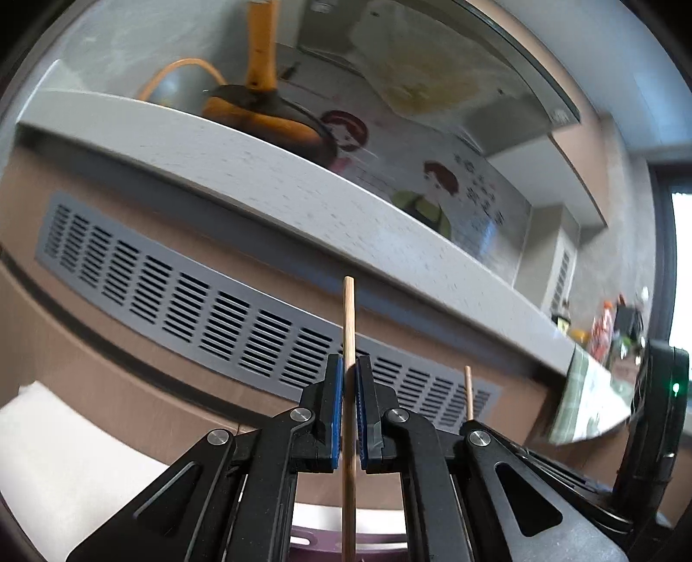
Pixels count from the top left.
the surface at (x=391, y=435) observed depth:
7.4 cm
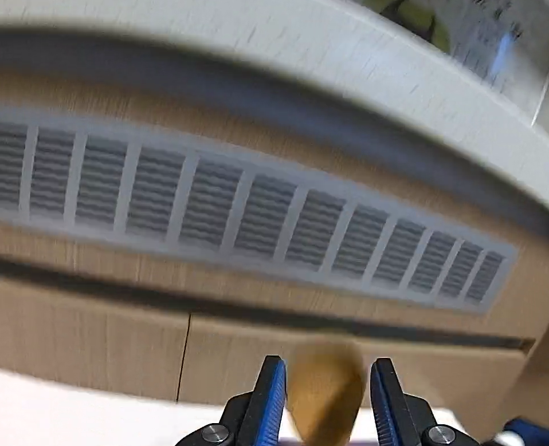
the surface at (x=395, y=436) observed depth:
7.0 cm
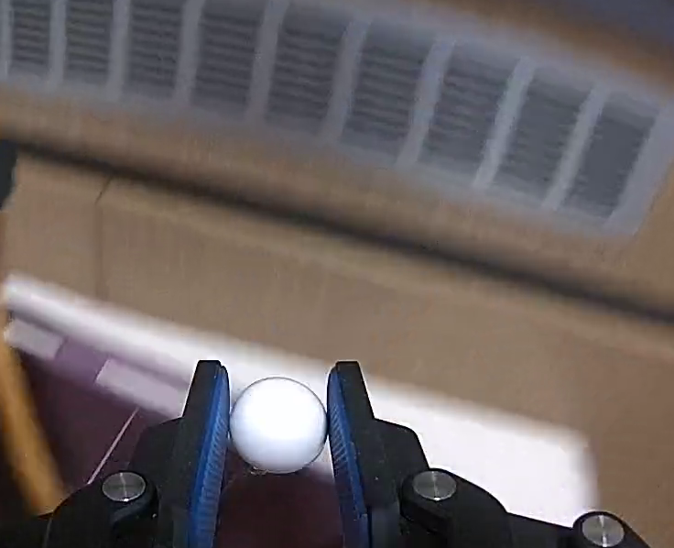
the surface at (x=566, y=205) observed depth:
26.3 cm
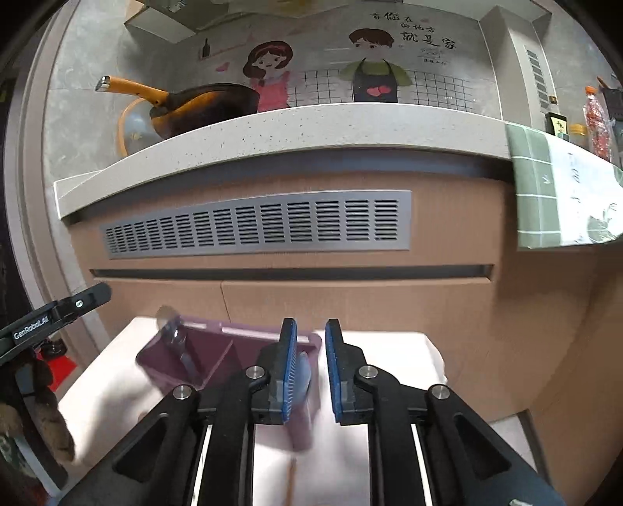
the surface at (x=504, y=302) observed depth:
30.8 cm
